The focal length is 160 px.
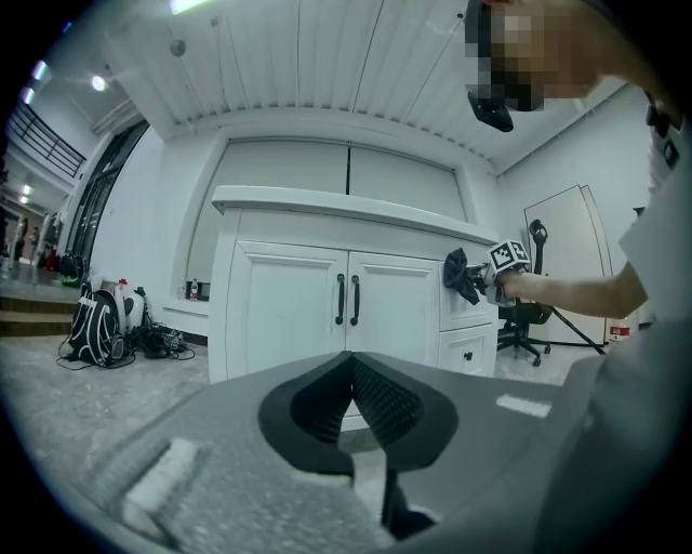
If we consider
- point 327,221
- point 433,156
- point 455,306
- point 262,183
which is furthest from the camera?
point 433,156

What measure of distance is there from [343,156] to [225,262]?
2.093 metres

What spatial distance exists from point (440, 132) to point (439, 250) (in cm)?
272.6

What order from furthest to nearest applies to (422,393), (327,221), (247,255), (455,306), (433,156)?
(433,156) → (455,306) → (327,221) → (247,255) → (422,393)

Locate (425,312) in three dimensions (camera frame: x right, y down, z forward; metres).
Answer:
(0.227, 0.113, 0.439)

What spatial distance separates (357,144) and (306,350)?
8.172ft

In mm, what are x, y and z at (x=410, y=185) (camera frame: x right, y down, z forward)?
(828, -1151, 1910)

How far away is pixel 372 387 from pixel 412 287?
39.9 centimetres

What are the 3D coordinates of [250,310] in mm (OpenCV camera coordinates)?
(-224, 85, 341)

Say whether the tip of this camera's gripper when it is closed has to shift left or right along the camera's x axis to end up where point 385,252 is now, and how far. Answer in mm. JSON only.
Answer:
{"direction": "right", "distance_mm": 96}

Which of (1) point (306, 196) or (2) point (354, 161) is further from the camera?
(2) point (354, 161)

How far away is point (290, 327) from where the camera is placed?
1.172ft

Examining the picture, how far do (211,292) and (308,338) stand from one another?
257 millimetres

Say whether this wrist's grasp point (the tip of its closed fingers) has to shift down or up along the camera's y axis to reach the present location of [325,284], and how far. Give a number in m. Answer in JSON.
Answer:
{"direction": "up", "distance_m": 0.028}

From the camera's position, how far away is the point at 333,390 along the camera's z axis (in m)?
0.083

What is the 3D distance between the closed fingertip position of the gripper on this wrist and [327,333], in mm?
283

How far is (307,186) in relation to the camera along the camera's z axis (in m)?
1.668

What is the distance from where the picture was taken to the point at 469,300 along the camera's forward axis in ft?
1.430

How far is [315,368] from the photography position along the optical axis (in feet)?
0.279

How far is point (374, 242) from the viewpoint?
0.432 meters

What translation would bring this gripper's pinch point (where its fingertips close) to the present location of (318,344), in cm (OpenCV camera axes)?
(-7.6, 11.5, 25.5)

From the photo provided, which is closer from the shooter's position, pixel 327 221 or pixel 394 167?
pixel 327 221

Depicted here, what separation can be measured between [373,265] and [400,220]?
0.151m

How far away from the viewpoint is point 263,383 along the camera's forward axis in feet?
0.220

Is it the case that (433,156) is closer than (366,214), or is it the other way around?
(366,214)

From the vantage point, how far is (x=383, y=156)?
1.927 meters

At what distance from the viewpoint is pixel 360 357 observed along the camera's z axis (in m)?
0.098
